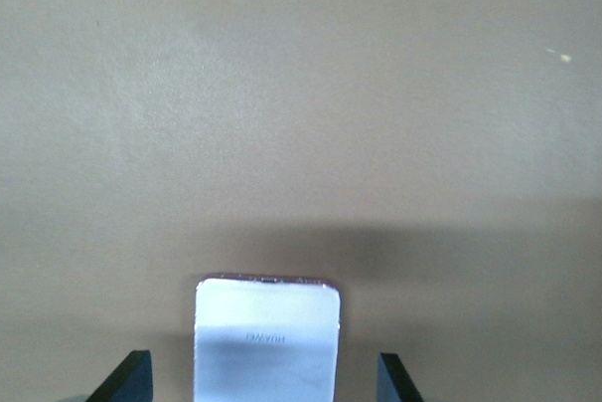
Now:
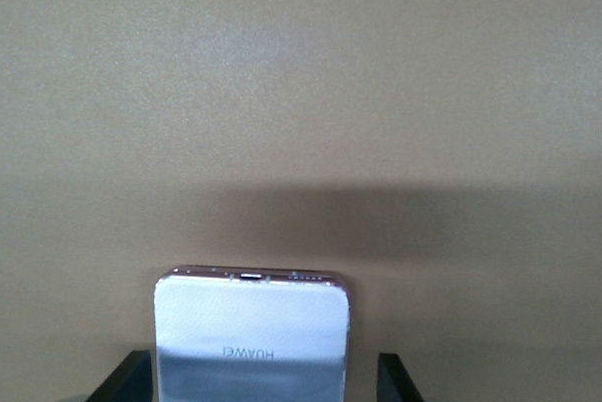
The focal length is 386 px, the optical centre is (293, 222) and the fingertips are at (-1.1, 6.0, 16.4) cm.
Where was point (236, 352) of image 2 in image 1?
[257, 337]
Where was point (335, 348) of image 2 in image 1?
[330, 334]
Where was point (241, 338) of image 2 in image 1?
[261, 326]
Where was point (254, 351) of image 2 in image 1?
[270, 336]
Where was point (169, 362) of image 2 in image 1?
[205, 344]
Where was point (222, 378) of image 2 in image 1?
[245, 357]
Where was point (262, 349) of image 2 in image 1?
[276, 335]
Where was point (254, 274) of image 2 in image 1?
[271, 278]
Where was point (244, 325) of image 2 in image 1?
[263, 317]
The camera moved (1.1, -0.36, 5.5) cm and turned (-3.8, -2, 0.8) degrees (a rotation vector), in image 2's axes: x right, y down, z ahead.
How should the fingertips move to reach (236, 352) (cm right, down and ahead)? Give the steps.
Match in image 1: (257, 337)
Lens distortion: small
With the camera's turn undone = (257, 337) rotated by (3.8, 2, -0.8) degrees = (272, 310)
Shift in y = 310 - 352 = -42 px
Pixels from centre = 310 - 222 = 88 px
Depth = (focal length * move down - pixels from centre * move ahead) / shift = (386 * (-0.36) - 88 * 5.5) / (-42) = (-138.96 - 484) / (-42) = -622.96 / (-42) = 14.8 cm
Right of the camera = (x - centre x) * depth / focal length = (236 - 293) * 14.8 / 386 = -2.2 cm
Down from the camera = (y - centre y) * depth / focal length = (352 - 222) * 14.8 / 386 = 5.0 cm
Offset = (right, down, depth) - fingertips = (-2.2, 5.0, 14.8) - (-1.1, 6.0, 16.4) = (-1.1, -1.0, -1.6) cm
Between the fingers? maybe
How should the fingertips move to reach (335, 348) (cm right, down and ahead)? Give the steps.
Match in image 1: (330, 334)
Lens distortion: small
With the camera's turn undone = (330, 334) rotated by (3.8, 2, -0.8) degrees = (344, 307)
Shift in y = 307 - 348 = -41 px
Pixels from centre = 307 - 222 = 85 px
Depth = (focal length * move down - pixels from centre * move ahead) / shift = (386 * (-0.36) - 85 * 5.5) / (-41) = (-138.96 - 467.5) / (-41) = -606.46 / (-41) = 14.8 cm
Right of the camera = (x - centre x) * depth / focal length = (335 - 293) * 14.8 / 386 = 1.6 cm
Down from the camera = (y - centre y) * depth / focal length = (348 - 222) * 14.8 / 386 = 4.8 cm
Offset = (right, down, depth) - fingertips = (1.6, 4.8, 14.8) - (-1.1, 6.0, 16.4) = (2.7, -1.2, -1.6) cm
Between the fingers? maybe
